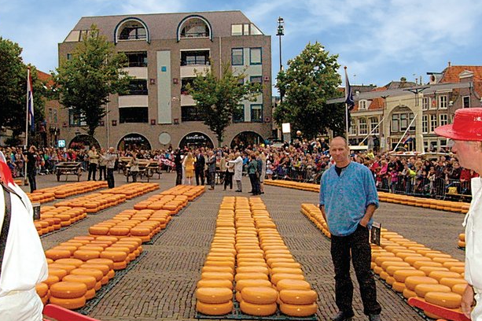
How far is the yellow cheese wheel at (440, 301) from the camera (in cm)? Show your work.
Endpoints: (425, 294), (460, 302)
Real span: about 39.5 cm
Apparent span = sqrt((460 - 425)^2 + (302 - 294)^2) = 36 px
Focal length: about 570 px
Depth = focal length * real span / apparent span = 570 * 39.5 / 36 = 625.4 cm
